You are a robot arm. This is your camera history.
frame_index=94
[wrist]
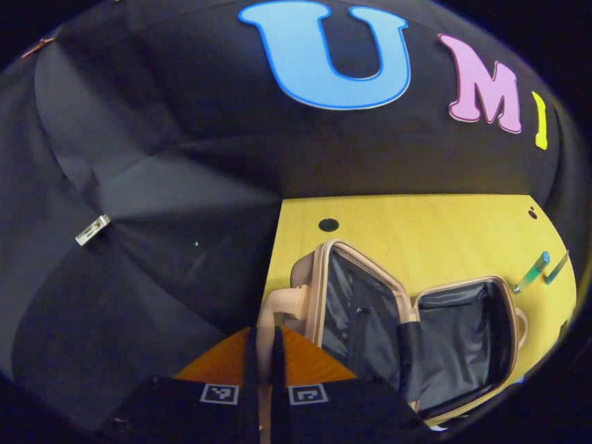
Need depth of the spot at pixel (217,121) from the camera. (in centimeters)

42.9 cm

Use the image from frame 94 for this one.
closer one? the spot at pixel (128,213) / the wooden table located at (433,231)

the spot at pixel (128,213)

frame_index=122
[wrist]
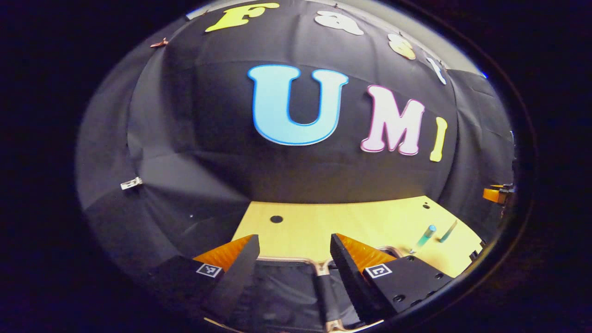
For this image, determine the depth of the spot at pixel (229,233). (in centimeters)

54.4 cm

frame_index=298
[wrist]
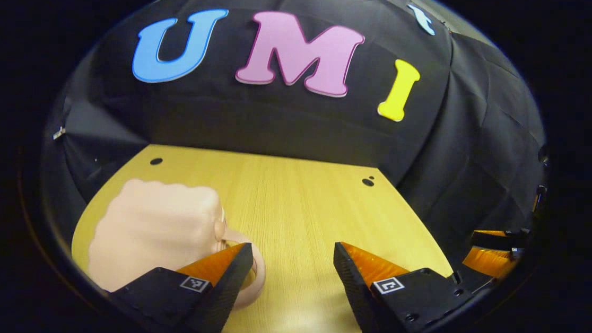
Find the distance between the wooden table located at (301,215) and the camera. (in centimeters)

45.8 cm

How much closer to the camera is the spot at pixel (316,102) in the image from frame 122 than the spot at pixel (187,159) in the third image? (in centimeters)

8.8 cm

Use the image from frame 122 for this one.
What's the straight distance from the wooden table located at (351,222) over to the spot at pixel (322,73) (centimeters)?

65.3 cm

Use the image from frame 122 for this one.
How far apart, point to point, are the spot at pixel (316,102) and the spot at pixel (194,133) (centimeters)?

47.0 cm

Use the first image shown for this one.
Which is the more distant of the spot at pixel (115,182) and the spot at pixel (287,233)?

the spot at pixel (287,233)

